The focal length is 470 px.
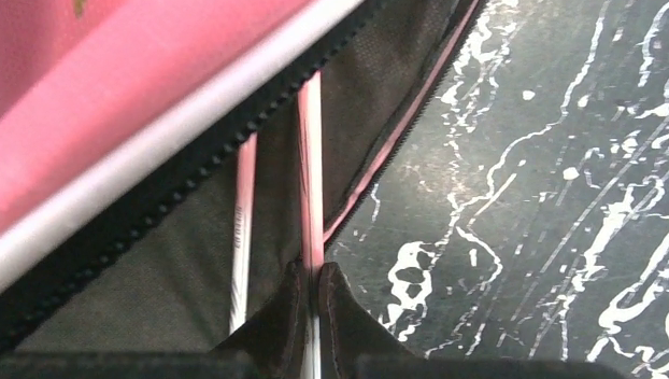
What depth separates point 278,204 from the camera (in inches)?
8.62

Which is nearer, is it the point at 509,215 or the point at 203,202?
the point at 203,202

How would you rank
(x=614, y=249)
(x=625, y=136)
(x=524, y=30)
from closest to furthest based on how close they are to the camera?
(x=524, y=30) → (x=625, y=136) → (x=614, y=249)

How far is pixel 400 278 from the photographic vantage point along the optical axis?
0.851 feet

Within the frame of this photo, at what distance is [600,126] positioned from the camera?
0.229m

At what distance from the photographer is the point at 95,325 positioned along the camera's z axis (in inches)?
9.07

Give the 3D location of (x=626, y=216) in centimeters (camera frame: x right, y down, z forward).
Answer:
(15.5, 1.5, 24.9)

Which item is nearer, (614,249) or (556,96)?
(556,96)

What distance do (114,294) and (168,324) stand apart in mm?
31

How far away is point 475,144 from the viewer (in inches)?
9.09

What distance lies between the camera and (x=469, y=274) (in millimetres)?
260

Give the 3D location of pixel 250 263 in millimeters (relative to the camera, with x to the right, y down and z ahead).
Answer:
(-43, 37, 231)

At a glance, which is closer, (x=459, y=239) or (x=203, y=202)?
(x=203, y=202)

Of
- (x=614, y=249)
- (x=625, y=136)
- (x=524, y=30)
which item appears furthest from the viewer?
(x=614, y=249)

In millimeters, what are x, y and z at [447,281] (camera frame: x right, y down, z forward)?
(64, 52, 261)

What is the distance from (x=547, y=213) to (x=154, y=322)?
0.214m

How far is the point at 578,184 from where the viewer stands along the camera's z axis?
0.241 meters

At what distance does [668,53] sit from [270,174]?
0.622 feet

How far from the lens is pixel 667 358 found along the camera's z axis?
11.32 inches

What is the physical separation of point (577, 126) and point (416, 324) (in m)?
0.137

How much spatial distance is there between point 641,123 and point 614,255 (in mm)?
74

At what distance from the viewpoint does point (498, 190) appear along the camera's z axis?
9.48 inches

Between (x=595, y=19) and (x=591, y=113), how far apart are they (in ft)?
0.139
